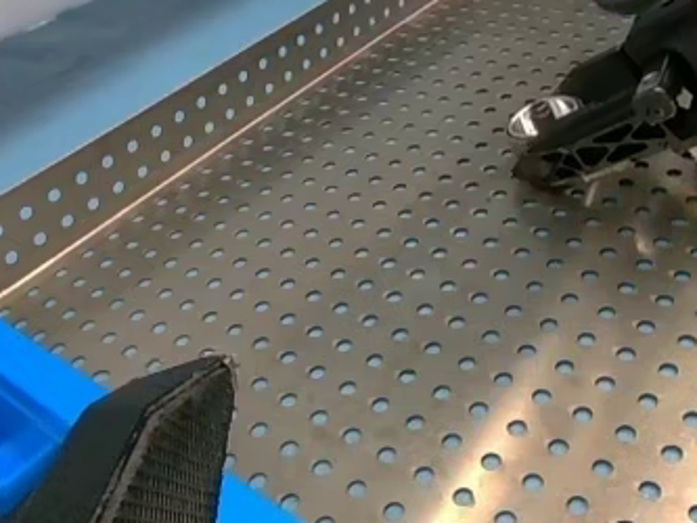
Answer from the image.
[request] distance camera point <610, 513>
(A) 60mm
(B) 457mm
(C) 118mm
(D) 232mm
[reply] (D) 232mm
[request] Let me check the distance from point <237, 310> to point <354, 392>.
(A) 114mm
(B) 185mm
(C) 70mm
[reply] (C) 70mm
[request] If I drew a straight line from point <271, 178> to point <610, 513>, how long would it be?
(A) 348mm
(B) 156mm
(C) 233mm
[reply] (C) 233mm
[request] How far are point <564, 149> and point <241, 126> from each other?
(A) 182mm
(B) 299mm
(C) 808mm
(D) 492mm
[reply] (A) 182mm
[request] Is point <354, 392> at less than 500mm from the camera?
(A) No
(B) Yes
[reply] (B) Yes
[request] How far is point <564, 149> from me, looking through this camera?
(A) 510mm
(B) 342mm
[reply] (B) 342mm
